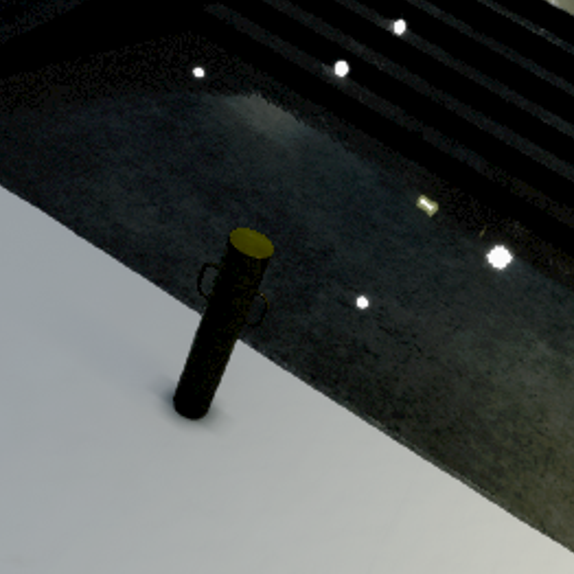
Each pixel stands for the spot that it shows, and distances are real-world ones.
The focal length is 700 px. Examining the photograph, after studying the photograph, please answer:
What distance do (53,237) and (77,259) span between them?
247 mm

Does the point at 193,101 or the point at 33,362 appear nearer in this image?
the point at 33,362

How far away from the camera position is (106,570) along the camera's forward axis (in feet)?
9.86

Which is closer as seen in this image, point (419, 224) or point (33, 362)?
point (33, 362)

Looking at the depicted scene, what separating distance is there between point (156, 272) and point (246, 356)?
93 centimetres

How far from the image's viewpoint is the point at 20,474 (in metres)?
3.25

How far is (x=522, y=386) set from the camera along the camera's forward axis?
17.5 ft

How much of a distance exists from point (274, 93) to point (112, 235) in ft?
11.6

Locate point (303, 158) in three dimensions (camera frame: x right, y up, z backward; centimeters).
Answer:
(16, 118, -697)

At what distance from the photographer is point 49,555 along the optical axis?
117 inches

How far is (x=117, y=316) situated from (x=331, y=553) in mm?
1917

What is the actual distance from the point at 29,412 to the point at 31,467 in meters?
0.34

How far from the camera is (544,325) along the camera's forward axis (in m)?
6.18

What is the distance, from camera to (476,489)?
4301mm

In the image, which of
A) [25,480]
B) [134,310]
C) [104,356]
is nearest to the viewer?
[25,480]

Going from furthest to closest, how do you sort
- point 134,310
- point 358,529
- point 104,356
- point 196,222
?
point 196,222 → point 134,310 → point 104,356 → point 358,529

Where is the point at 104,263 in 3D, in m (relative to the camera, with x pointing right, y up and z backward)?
(-1.18, 0.12, -4.64)

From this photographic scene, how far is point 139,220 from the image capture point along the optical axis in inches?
208

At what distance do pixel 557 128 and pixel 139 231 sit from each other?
17.1 feet

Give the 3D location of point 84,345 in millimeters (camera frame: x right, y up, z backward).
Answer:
(-1160, -355, -4038)

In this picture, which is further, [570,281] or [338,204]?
[570,281]

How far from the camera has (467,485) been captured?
4303 millimetres

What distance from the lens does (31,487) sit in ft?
10.5
